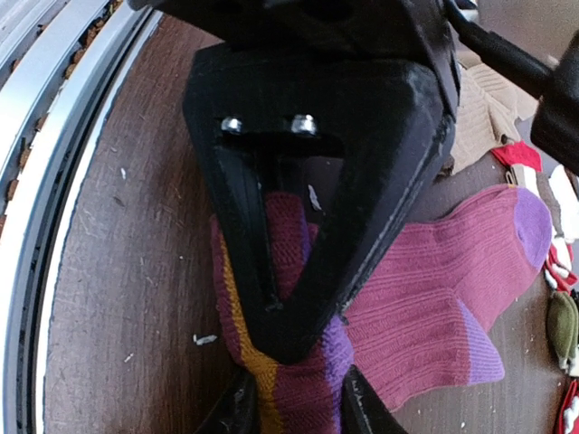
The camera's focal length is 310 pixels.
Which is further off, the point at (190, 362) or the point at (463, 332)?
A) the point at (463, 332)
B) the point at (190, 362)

A

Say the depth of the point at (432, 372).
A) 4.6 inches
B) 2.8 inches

A

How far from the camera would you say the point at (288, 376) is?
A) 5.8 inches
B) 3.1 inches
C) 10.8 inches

B

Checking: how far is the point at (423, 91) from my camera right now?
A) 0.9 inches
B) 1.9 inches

B

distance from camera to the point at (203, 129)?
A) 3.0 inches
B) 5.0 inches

A

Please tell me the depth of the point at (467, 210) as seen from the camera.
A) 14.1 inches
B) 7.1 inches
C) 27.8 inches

B

